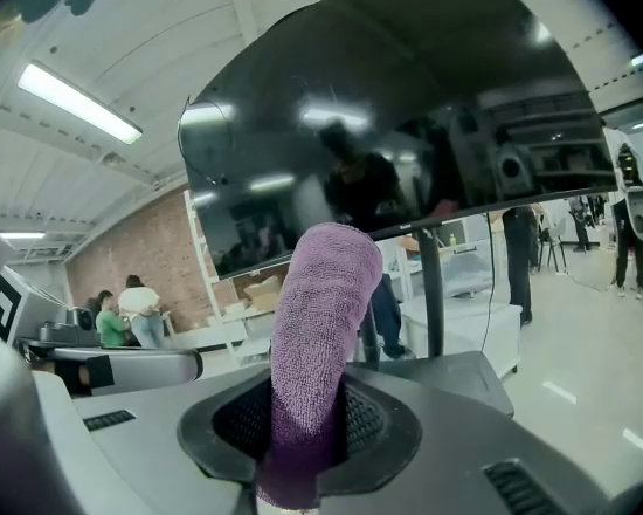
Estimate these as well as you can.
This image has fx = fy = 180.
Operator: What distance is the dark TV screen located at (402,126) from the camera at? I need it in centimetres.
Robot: 29.7
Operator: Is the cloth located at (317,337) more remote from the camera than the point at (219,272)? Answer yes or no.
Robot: No
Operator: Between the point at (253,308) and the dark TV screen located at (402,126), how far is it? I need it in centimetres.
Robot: 179.3
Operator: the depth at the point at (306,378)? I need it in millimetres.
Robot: 69
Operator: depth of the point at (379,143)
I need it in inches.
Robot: 12.6
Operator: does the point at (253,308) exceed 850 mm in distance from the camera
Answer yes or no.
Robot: Yes
